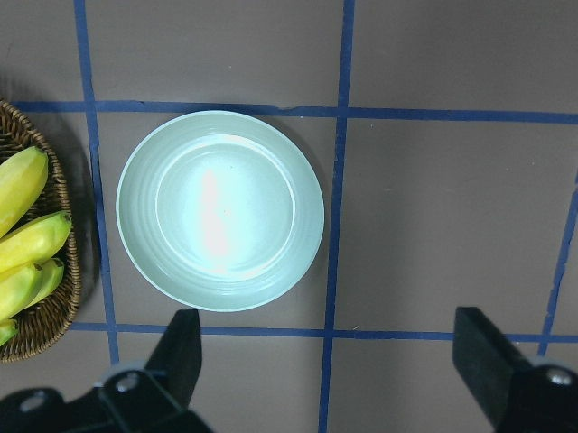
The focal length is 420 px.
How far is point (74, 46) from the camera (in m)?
0.386
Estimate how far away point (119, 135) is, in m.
0.407
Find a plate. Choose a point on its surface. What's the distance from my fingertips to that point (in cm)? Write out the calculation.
Where the fingertips would meet: at (326, 317), depth ≈ 15.9 cm
Plate: at (219, 200), depth ≈ 41.7 cm
Forward = object depth - fingertip depth = 41.7 - 15.9 = 25.8 cm
Right of the fingertips ≈ -8.7 cm
Down from the fingertips ≈ -5.3 cm
Straight-line distance = sqrt(forward^2 + right^2 + down^2) = sqrt(25.8^2 + (-8.7)^2 + (-5.3)^2) = 27.7 cm
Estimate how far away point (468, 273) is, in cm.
44.5
